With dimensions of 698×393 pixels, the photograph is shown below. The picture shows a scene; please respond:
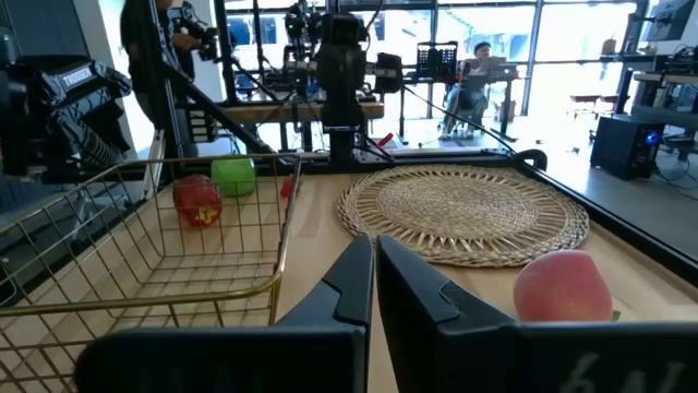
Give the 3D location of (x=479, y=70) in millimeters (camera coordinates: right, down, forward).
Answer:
(1384, -1301, 3594)

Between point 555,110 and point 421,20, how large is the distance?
173.6 cm

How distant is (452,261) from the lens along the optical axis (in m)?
0.41

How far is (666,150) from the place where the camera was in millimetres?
3341

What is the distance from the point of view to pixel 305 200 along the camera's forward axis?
0.61 meters

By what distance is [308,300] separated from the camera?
67 millimetres

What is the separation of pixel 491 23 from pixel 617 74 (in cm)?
140.0

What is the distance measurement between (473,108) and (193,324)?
3837mm

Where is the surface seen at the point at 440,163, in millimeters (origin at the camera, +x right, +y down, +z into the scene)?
(213, -78, 782)

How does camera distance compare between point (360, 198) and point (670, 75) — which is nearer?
point (360, 198)

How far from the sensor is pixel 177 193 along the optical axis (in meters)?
0.52

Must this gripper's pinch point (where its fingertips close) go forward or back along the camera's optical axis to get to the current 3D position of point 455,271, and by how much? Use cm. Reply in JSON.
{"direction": "forward", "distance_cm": 28.5}

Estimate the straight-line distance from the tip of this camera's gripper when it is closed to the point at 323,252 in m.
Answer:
0.35

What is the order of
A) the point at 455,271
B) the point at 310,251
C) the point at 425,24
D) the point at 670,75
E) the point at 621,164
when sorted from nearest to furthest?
the point at 455,271, the point at 310,251, the point at 670,75, the point at 621,164, the point at 425,24

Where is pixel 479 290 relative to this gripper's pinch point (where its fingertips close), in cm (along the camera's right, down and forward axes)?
(12.9, 7.5, 25.4)

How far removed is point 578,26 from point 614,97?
81.0cm

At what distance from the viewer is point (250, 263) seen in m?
0.44

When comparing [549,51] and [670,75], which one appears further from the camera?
[549,51]

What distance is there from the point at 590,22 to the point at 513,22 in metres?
0.74

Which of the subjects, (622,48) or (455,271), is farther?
(622,48)

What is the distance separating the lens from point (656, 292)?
35.2 centimetres

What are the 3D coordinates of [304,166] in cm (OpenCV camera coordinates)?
(-7.9, -6.7, 74.1)

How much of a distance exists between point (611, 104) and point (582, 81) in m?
0.38

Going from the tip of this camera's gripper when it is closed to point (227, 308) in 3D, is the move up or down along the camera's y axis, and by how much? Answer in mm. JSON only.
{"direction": "down", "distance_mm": 92}

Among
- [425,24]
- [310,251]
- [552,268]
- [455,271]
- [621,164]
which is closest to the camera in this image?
[552,268]

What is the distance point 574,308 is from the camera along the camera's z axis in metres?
0.27

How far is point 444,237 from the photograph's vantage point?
46.2cm
